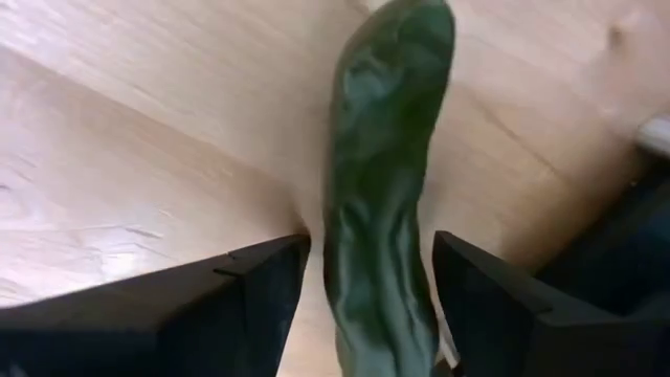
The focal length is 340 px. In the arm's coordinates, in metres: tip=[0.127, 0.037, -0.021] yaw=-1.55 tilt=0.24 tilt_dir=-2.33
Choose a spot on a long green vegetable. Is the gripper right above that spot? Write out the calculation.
Long green vegetable: at (382, 127)
Spot straight below the gripper: (368, 246)
Offset right in the picture ≈ 0.000 m
Offset up in the picture ≈ 0.043 m
Picture right, in the arm's axes = (cos(yaw), sin(yaw)) = (cos(-1.55), sin(-1.55)) = (0.021, -1.000)
Picture up, in the arm's axes = (-sin(yaw), cos(yaw)) = (1.000, 0.021)
Move = offset right × picture right + offset up × picture up = 0.000 × (0.021, -1.000) + 0.043 × (1.000, 0.021) = (0.043, 0.001) m
Target = tip + move = (0.127, 0.037) + (0.043, 0.001) = (0.170, 0.038) m
Distance to move = √(0.043² + 0.001²) = 0.043 m
Lined up (within 0.02 m)? 0.043 ≥ 0.02, so no
